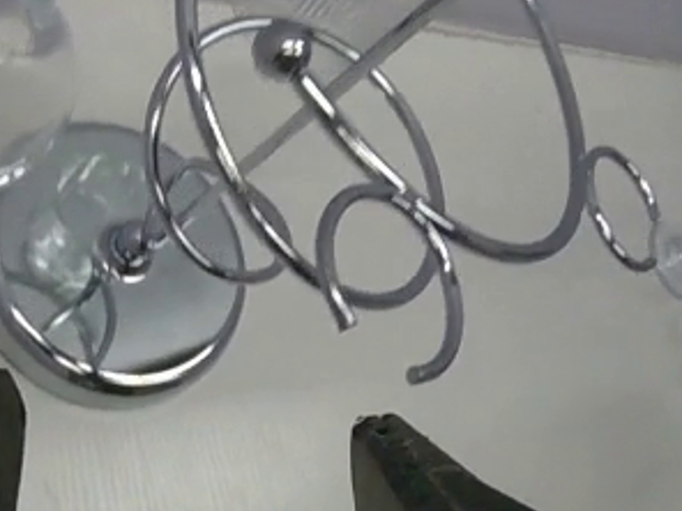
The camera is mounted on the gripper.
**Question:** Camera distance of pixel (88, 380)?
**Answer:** About 40.8 cm.

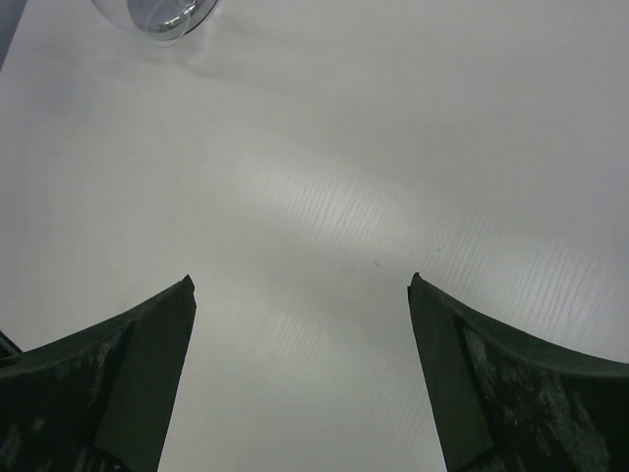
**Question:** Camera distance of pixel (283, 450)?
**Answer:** About 37.4 cm.

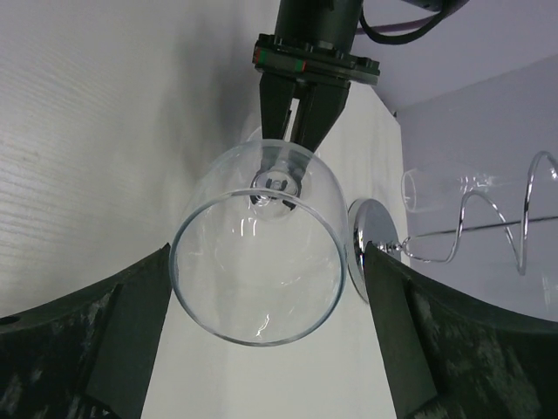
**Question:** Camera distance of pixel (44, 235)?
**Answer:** About 17.6 cm.

